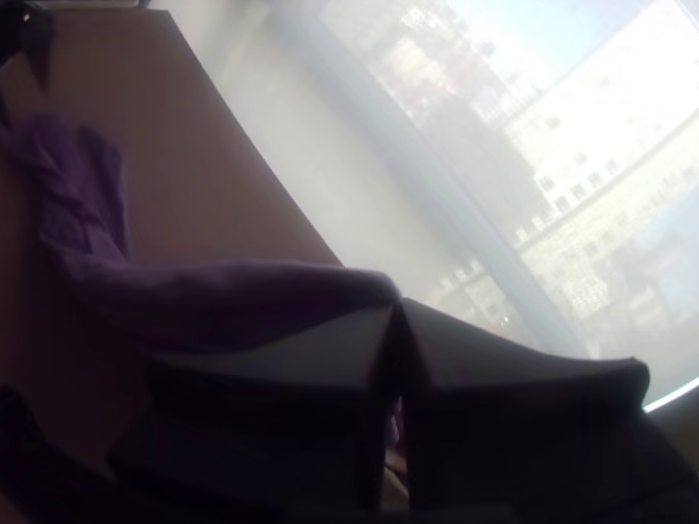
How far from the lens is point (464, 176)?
0.637 m

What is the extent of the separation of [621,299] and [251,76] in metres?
0.988

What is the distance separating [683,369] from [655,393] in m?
0.090

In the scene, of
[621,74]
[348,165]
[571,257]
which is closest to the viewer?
[621,74]

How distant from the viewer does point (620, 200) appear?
50.4 cm

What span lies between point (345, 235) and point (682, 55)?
2.588ft

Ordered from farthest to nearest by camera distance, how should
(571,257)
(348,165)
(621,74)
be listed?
(348,165), (571,257), (621,74)

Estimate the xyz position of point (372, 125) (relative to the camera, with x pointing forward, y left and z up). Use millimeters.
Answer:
(687, -43, 275)

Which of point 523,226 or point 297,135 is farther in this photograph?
point 297,135

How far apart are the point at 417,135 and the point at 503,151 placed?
0.171 metres

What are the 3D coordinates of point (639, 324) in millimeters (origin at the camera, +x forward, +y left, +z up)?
(551, -581, -154)

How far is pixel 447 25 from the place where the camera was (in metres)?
0.544

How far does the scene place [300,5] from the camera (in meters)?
0.663

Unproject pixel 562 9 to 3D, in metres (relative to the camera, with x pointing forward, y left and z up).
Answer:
(0.429, -0.365, 0.439)

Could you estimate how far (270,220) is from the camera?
0.604 m

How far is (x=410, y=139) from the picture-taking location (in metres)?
0.660

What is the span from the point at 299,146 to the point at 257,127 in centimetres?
13.1

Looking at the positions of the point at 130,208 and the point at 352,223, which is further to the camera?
the point at 352,223

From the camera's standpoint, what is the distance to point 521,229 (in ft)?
2.035

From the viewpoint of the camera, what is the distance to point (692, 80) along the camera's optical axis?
0.345m

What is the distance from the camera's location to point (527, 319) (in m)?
0.678

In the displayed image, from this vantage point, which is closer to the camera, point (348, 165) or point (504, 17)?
point (504, 17)

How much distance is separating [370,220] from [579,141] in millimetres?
451
